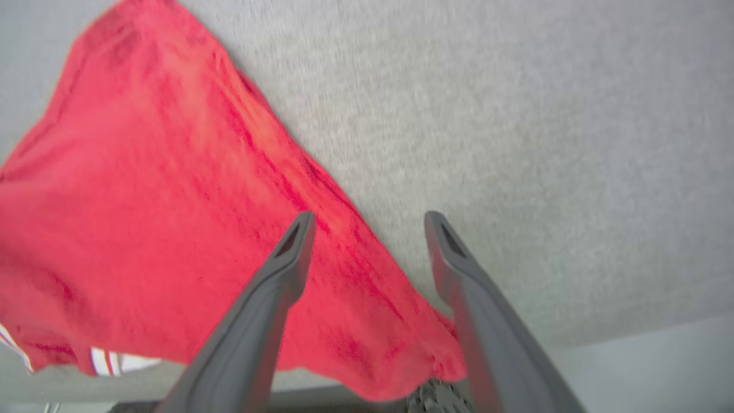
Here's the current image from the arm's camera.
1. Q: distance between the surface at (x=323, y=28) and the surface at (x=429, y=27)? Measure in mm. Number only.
55
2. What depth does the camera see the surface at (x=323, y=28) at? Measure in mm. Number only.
147
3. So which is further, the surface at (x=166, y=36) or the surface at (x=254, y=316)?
surface at (x=166, y=36)
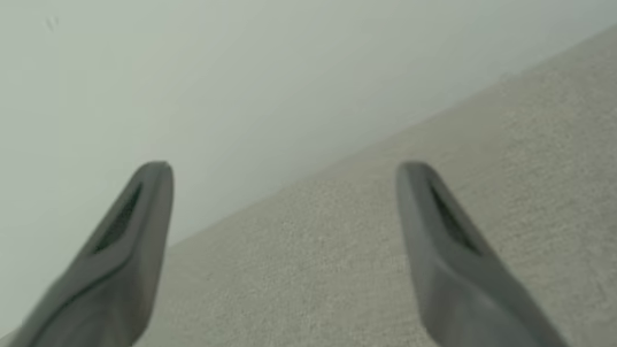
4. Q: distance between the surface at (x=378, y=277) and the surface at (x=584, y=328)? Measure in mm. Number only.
123
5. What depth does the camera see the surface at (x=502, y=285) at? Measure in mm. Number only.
81
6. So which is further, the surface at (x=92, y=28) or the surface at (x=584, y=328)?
surface at (x=92, y=28)
